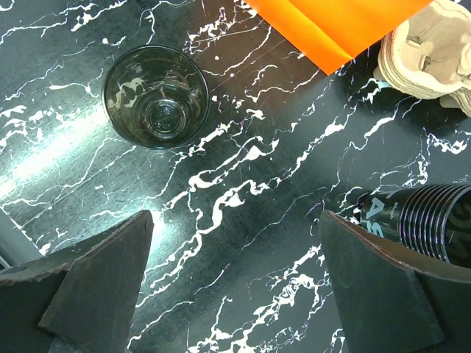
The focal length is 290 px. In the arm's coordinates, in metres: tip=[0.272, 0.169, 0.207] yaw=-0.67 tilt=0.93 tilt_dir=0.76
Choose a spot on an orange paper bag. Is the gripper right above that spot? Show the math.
Orange paper bag: pixel (331, 31)
Spot straight below the gripper: (206, 203)
Error right in the picture ~ 0.124 m
Error up in the picture ~ 0.180 m
Picture right, in the arm's axes = (cos(yaw), sin(yaw)) = (cos(-0.67), sin(-0.67)) = (0.784, -0.621)
Picture up, in the arm's axes = (-sin(yaw), cos(yaw)) = (0.621, 0.784)
Move = error right * picture right + error up * picture up = 0.124 * (0.784, -0.621) + 0.180 * (0.621, 0.784) = (0.209, 0.064) m
Goal = tip + move = (0.272, 0.169) + (0.209, 0.064) = (0.481, 0.233) m
Length of the move = sqrt(0.209**2 + 0.064**2) = 0.219 m
Lined up (within 0.02 m)? 0.219 >= 0.02, so no
